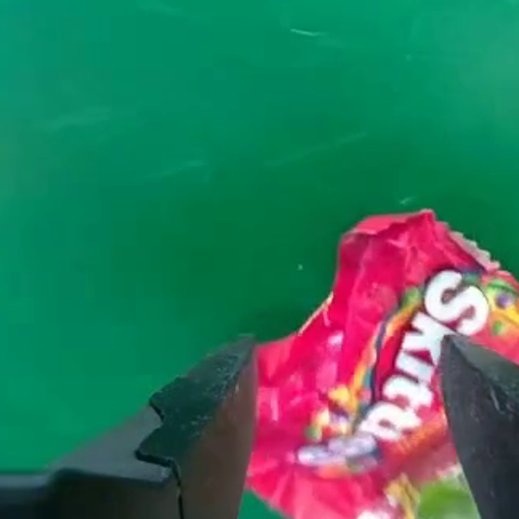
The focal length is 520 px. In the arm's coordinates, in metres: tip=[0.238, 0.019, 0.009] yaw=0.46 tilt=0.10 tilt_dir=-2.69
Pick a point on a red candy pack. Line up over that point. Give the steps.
Red candy pack: at (353, 439)
Where the gripper would land: (361, 361)
Error right in the picture ≈ -0.002 m
Error up in the picture ≈ -0.021 m
Picture right, in the arm's axes = (cos(yaw), sin(yaw)) = (cos(0.46), sin(0.46)) = (0.896, 0.444)
Picture up, in the arm's axes = (-sin(yaw), cos(yaw)) = (-0.444, 0.896)
Move = error right · picture right + error up · picture up = -0.002 · (0.896, 0.444) + (-0.021) · (-0.444, 0.896) = (0.008, -0.020) m
Target = tip + move = (0.238, 0.019) + (0.008, -0.020) = (0.246, -0.001) m
Length of the move = √(0.008² + (-0.020)²) = 0.022 m
Lined up before moving (within 0.02 m)? 0.022 ≥ 0.02, so no
